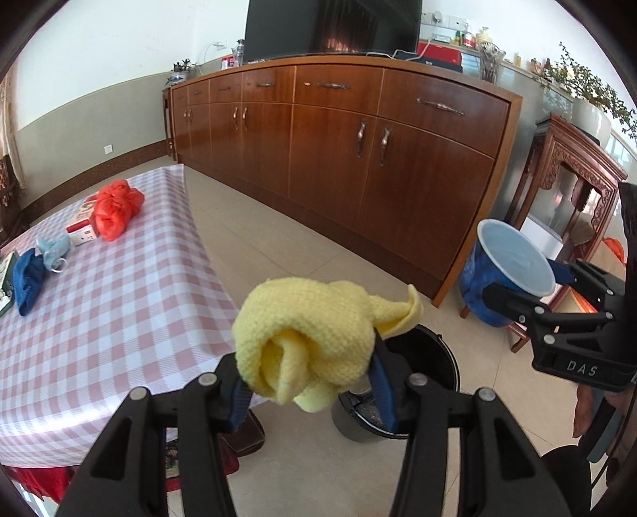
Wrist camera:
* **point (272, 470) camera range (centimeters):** 41
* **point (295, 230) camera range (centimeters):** 111
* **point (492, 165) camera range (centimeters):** 48
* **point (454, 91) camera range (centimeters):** 44
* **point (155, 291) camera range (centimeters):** 19
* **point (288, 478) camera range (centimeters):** 40
